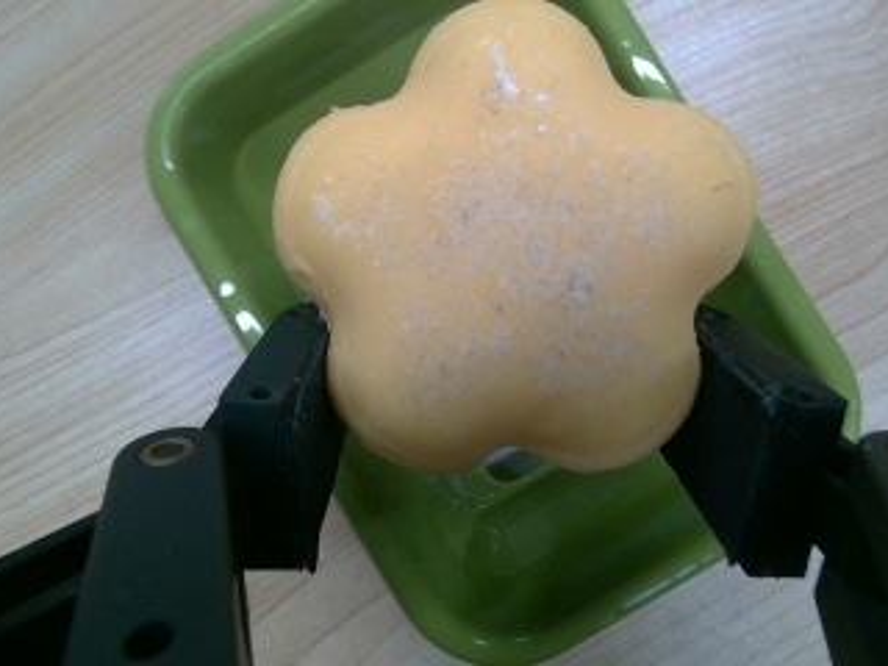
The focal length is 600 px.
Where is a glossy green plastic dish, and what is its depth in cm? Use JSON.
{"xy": [523, 553], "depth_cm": 13.3}
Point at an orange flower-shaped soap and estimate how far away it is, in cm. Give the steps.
Location: (514, 206)
Edge pixels: (320, 122), (692, 393)
Span in the image = sqrt((692 - 320)^2 + (393 - 122)^2) = 460 px
Real span: about 6.3 cm
Distance = focal length * real span / span in the image = 600 * 6.3 / 460 = 8.2 cm
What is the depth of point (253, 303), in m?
0.113
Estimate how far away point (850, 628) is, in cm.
6.7
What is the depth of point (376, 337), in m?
0.078
